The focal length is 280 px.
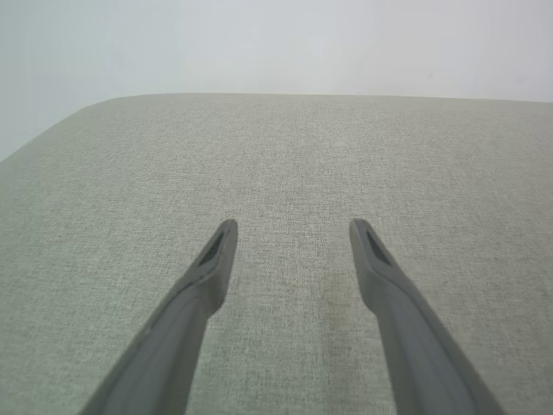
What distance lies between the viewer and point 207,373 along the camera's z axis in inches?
5.42

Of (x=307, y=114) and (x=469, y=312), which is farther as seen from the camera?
(x=307, y=114)

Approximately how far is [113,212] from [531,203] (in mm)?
325

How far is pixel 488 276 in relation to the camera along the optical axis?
0.534 ft

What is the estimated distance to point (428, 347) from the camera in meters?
0.06

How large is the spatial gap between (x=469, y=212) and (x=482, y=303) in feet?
0.25

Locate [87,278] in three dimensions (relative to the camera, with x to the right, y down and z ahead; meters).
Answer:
(-0.120, 0.045, 0.179)

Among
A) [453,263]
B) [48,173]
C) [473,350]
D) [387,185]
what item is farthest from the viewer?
[48,173]

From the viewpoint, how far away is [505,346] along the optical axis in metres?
0.14

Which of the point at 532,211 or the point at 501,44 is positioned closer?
the point at 532,211

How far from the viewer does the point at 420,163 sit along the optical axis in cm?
24.7

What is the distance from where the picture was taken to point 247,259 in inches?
7.15

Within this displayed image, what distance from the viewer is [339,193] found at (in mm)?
221

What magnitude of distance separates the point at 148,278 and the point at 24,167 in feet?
0.76

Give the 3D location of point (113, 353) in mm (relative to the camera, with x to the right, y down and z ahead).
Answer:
(-87, 77, 147)

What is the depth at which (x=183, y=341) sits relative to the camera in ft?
0.22

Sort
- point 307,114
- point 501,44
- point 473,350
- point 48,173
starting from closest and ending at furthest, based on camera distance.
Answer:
point 473,350 → point 48,173 → point 307,114 → point 501,44

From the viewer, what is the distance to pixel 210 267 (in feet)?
0.28

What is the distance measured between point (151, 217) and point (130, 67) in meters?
0.51

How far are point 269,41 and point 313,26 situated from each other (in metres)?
0.08

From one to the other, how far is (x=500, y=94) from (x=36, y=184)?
0.76 meters

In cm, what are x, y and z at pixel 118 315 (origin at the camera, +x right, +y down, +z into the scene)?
(-9.1, 6.2, 16.1)

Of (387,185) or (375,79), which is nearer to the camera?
(387,185)
